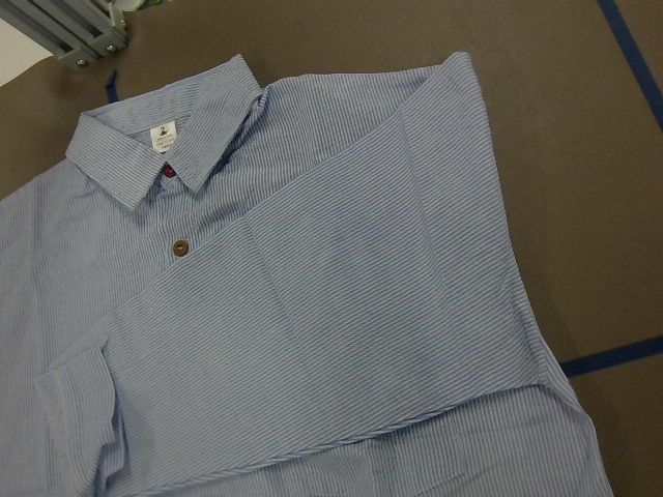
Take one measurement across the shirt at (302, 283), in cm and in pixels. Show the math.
Physical span ≈ 28.8 cm
Endpoints: (302, 76), (303, 459)
Span in pixels = sqrt((303 - 302)^2 + (459 - 76)^2) = 383 px
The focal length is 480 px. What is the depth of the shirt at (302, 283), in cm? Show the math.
Depth = focal length * physical span / span in pixels = 480 * 28.8 / 383 = 36.1 cm
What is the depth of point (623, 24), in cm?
33.1
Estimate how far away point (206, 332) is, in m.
0.368
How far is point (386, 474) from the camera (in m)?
0.303
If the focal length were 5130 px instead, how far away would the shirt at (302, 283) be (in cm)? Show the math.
Depth = focal length * physical span / span in pixels = 5130 * 28.8 / 383 = 385.8 cm
